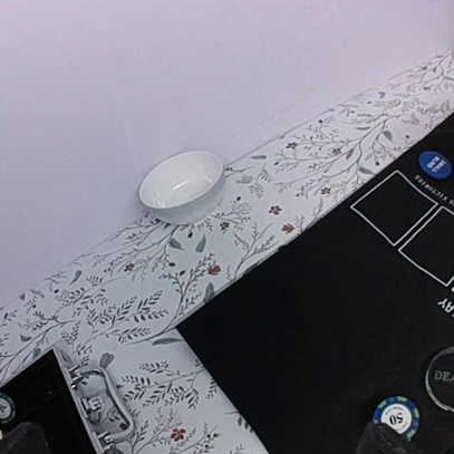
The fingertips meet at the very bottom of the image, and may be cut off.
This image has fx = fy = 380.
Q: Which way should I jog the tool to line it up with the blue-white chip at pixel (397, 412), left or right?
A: right
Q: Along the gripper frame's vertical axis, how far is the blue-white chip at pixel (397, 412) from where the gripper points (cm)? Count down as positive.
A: 14.6
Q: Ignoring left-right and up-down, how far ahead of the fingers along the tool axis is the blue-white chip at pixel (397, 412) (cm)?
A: 12.7
